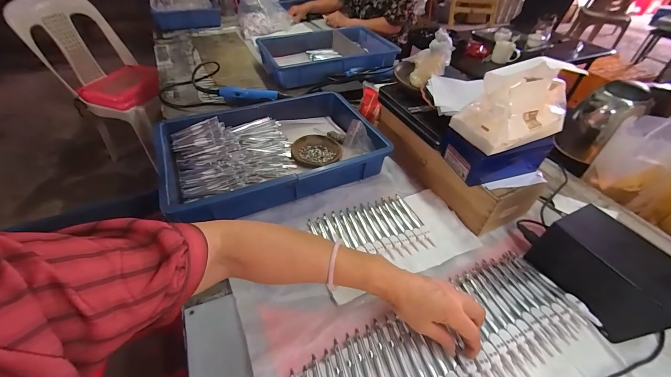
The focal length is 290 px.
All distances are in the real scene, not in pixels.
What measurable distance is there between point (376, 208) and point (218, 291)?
1.028 feet

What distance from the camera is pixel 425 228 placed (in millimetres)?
523

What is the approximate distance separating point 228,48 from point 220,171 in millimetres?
895

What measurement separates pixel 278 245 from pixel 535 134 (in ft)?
1.352

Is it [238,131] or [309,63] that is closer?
[238,131]

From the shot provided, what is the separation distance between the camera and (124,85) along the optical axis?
1400 millimetres

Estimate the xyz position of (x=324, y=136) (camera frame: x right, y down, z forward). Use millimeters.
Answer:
(-28, -129, 706)

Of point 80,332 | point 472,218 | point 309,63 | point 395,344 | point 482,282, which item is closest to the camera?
point 80,332

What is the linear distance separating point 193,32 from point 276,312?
1.420m

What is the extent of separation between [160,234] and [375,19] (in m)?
1.455

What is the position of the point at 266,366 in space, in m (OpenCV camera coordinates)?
(-0.083, 0.214, 0.344)

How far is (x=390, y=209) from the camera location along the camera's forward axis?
1.846 feet

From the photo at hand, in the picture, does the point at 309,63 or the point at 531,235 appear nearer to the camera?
the point at 531,235

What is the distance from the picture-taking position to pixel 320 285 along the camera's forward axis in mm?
439

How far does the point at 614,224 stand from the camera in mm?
426

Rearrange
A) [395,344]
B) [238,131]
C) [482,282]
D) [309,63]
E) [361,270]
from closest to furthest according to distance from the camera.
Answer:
[361,270]
[395,344]
[482,282]
[238,131]
[309,63]

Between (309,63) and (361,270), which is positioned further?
(309,63)

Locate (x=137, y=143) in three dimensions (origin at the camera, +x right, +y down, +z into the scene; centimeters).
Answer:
(-119.3, -26.9, 173.0)

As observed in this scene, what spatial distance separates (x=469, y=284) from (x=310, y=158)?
40.1 centimetres

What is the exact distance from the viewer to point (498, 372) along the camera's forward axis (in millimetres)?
364

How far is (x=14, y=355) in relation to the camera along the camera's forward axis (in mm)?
161

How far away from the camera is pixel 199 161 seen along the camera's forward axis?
59.1cm

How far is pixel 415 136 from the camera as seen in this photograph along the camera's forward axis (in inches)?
22.83
